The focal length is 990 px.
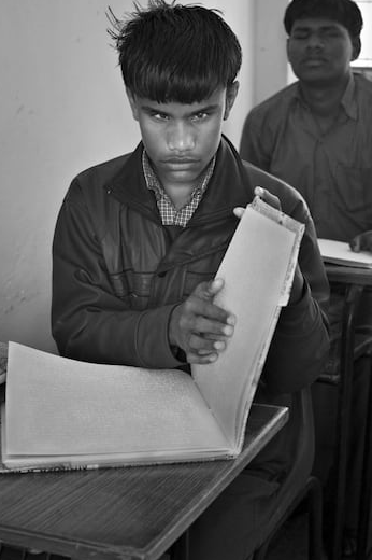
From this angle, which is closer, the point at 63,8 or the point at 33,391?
the point at 33,391

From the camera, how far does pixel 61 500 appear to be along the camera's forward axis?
3.79ft

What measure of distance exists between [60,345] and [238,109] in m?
2.38

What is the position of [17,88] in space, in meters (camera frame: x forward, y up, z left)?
(2.32, 0.45, 0.39)

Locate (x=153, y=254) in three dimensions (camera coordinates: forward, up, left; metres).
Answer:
(1.65, 0.04, 0.05)

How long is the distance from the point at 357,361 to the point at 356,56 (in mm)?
1014

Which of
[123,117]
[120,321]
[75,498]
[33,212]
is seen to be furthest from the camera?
[123,117]

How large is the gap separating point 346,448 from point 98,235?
957 millimetres

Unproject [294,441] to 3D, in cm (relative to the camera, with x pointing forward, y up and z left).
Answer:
(176, -29, -19)

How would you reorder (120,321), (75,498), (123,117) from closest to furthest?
(75,498) → (120,321) → (123,117)

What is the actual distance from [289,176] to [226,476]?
1918 millimetres

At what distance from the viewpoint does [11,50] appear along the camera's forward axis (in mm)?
2272

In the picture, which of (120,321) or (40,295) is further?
(40,295)

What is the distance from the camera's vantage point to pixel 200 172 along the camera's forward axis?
166 centimetres

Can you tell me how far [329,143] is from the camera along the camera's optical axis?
297 centimetres

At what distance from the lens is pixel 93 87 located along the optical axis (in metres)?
2.69

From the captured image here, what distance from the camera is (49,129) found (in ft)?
8.15

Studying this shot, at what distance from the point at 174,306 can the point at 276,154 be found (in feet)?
5.44

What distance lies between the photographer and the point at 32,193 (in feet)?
7.95

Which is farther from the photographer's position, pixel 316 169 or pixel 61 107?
pixel 316 169

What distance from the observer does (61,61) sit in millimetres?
2499

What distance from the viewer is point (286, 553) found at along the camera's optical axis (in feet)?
8.45

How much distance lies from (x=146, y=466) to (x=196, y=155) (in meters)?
0.54
